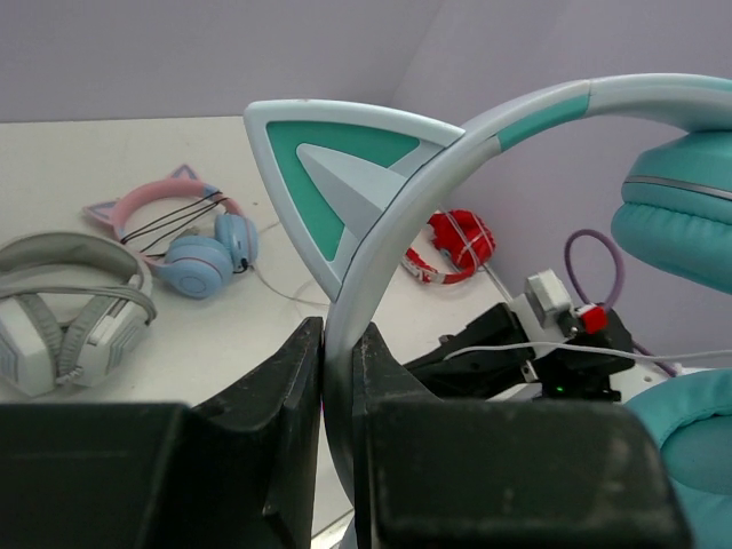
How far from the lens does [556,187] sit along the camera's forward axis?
0.820 metres

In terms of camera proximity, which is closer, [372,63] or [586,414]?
[586,414]

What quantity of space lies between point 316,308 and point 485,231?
0.366 meters

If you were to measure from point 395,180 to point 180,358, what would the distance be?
1.720 ft

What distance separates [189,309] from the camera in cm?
60.5

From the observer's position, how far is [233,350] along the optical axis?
1.960ft

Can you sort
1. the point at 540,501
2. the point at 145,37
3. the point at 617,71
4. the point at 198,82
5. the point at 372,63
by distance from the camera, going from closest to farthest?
1. the point at 540,501
2. the point at 145,37
3. the point at 617,71
4. the point at 198,82
5. the point at 372,63

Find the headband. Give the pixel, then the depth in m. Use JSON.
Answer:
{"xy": [383, 247], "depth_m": 0.111}

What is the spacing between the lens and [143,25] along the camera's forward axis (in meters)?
0.642

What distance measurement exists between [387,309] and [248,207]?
11.23 inches

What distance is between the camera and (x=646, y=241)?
0.124 m

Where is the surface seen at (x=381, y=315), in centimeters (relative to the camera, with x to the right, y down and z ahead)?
(3.9, 5.9, 73.3)

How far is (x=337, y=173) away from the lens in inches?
4.30

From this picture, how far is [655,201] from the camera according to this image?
121 mm

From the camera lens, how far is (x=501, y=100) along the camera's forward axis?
0.862 m

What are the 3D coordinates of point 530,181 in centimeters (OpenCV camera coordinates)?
(33.1, -18.7, 85.7)

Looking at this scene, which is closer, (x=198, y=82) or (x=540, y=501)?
(x=540, y=501)

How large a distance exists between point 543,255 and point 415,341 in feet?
1.104
